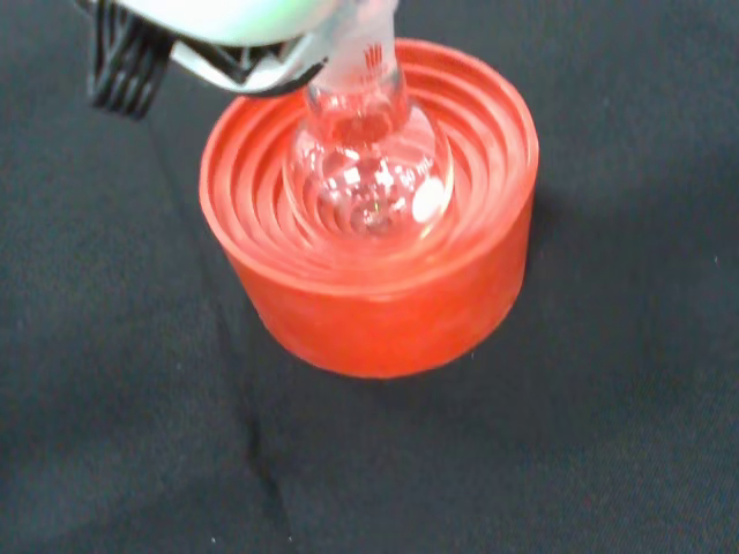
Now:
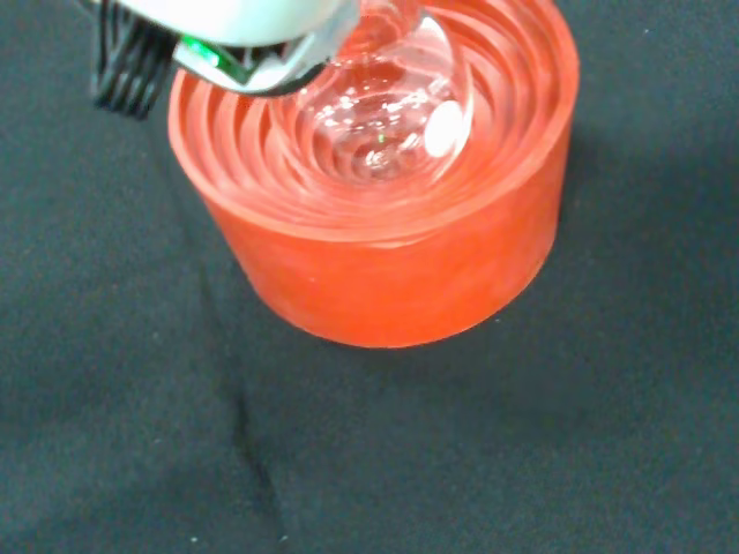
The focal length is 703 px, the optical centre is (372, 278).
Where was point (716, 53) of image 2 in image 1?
[663, 124]
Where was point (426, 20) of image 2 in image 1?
[414, 110]
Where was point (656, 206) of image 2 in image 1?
[607, 258]
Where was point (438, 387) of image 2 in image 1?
[421, 412]
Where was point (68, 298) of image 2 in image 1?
[101, 331]
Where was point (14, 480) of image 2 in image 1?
[57, 491]
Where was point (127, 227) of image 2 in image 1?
[152, 269]
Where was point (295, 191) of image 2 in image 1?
[301, 245]
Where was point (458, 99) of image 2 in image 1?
[440, 176]
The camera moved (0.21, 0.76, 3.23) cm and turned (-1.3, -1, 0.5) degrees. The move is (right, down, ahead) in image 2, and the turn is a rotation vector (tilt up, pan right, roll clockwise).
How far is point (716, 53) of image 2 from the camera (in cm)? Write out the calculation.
Same point in image 1: (663, 124)
Lens distortion: small
With the camera's turn undone = (663, 124) rotated by (1.3, 1, -0.5) degrees = (678, 103)
Disparity in y = 103 - 53 = 50 px
Pixels from centre = 103 - 278 = -175 px
Depth = (focal length * move down - pixels from centre * move ahead) / disparity = (703 * 0.76 - (-175) * 3.23) / 50 = (534.28 - (-565.25)) / 50 = 1099.53 / 50 = 22.0 cm
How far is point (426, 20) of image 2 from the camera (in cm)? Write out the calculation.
Same point in image 1: (414, 110)
Lens distortion: small
With the camera's turn undone = (414, 110) rotated by (1.3, 1, -0.5) degrees = (425, 92)
Disparity in y = 92 - 20 = 72 px
Pixels from centre = 92 - 278 = -186 px
Depth = (focal length * move down - pixels from centre * move ahead) / disparity = (703 * 0.76 - (-186) * 3.23) / 72 = (534.28 - (-600.78)) / 72 = 1135.06 / 72 = 15.8 cm
